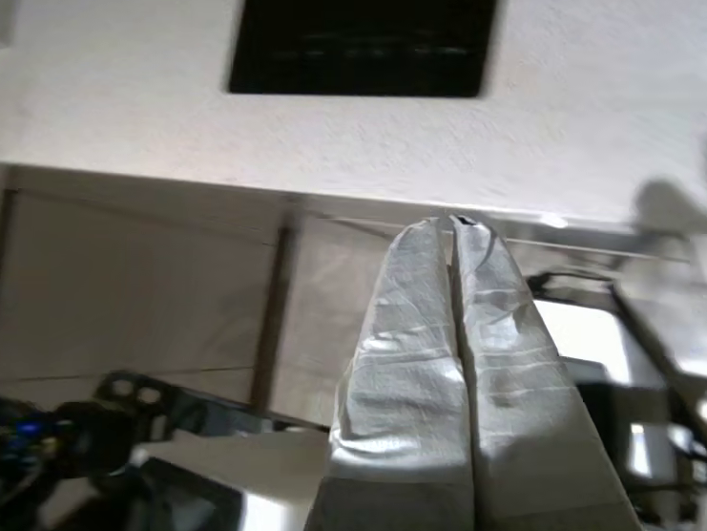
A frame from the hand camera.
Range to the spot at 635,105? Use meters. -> 0.463 meters
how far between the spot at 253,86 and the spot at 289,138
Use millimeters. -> 82 millimeters
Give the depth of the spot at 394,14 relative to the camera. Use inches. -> 23.0 inches
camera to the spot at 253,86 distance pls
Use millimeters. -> 676 millimeters
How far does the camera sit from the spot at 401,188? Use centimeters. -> 56.8 centimeters
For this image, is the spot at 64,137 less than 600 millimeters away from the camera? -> Nope
